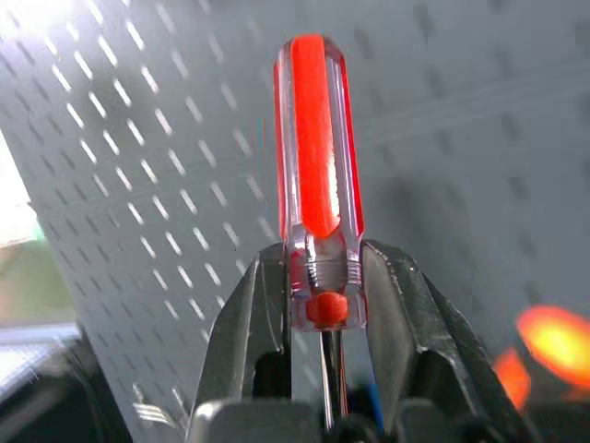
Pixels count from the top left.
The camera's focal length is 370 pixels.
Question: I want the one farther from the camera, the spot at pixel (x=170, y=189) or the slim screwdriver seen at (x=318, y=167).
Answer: It would be the spot at pixel (x=170, y=189).

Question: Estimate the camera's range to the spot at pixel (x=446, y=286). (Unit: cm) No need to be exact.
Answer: Approximately 17 centimeters.

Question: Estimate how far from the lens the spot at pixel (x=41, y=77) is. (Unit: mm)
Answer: Estimated at 233 millimeters.

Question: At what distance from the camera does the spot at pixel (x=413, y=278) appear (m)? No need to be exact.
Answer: Around 0.08 meters.

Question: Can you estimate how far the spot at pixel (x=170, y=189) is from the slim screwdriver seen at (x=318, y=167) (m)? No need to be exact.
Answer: I get 0.15 meters.

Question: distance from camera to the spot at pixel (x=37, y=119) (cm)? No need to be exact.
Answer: That's 25 centimeters.

